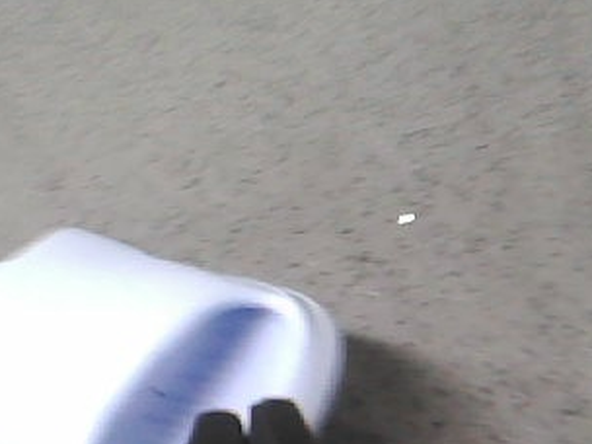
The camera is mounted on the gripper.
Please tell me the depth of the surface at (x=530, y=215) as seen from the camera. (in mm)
348 mm.
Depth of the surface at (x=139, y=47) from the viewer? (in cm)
54 cm.
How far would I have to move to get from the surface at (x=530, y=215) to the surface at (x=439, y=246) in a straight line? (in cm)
3 cm.
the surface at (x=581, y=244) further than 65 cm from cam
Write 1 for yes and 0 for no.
0
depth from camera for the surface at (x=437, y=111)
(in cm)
40 cm.
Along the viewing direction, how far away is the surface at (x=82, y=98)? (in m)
0.53 m.
